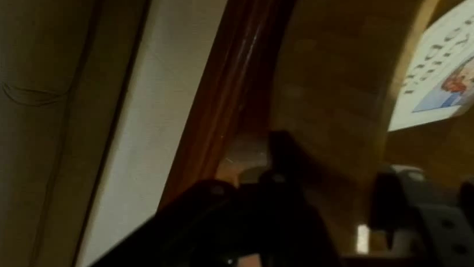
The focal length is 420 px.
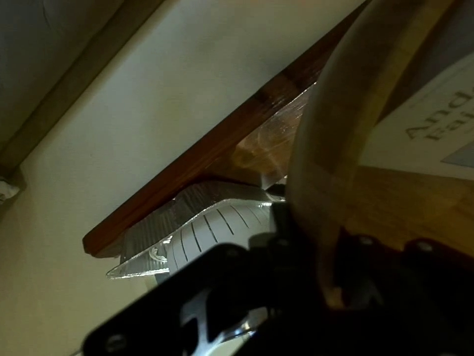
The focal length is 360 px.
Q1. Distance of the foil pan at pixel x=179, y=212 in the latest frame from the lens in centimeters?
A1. 53.9 centimetres.

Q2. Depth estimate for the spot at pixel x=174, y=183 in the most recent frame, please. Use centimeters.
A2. 55.4 centimetres.

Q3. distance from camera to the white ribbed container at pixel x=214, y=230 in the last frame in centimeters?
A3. 52.8 centimetres.

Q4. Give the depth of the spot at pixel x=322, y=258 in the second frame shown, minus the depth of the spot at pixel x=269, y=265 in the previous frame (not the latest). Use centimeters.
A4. 2.2 centimetres.

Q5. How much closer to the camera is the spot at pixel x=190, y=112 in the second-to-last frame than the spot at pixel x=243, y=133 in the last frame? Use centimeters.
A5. 21.5 centimetres.

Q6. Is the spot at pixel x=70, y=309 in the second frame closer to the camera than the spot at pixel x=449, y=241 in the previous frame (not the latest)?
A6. No.

